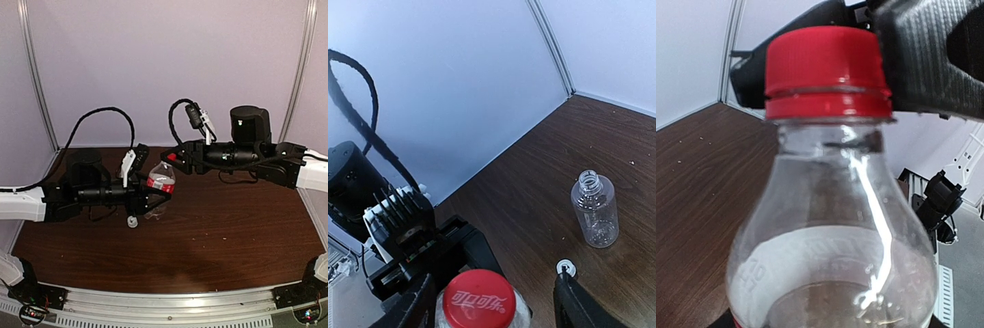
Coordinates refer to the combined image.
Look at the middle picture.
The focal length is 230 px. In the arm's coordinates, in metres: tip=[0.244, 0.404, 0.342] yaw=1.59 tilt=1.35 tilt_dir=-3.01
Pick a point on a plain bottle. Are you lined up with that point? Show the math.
Plain bottle: pixel (595, 209)
Where the gripper would land if it went straight down: (495, 286)
Gap right in the image: about 0.063 m
Gap up in the image: about 0.159 m
Image right, in the arm's axes = (cos(yaw), sin(yaw)) = (cos(1.59), sin(1.59)) = (-0.019, 1.000)
Image up, in the arm's axes = (-sin(yaw), cos(yaw)) = (-1.000, -0.019)
Move = gap right * image right + gap up * image up = 0.063 * (-0.019, 1.000) + 0.159 * (-1.000, -0.019) = (-0.160, 0.060) m
New position = tip + move = (0.244, 0.404) + (-0.160, 0.060) = (0.084, 0.464) m
Length of the move = sqrt((-0.160)^2 + 0.060^2) = 0.171 m
Lined up (within 0.02 m)? 0.171 >= 0.02, so no
